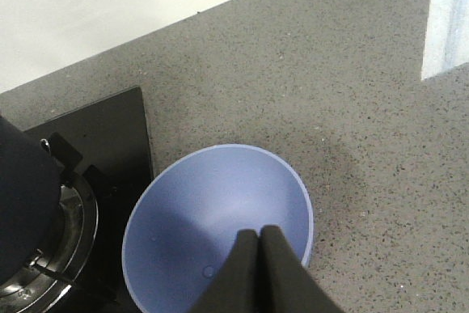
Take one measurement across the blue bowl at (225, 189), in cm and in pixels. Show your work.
True size ≈ 14.8 cm
Opposite edges: (123, 267), (302, 184)
Size in the image = √((302 − 123)² + (267 − 184)²) = 197 px
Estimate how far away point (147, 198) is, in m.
0.33
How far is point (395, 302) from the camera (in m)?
0.31
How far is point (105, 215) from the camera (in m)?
0.41
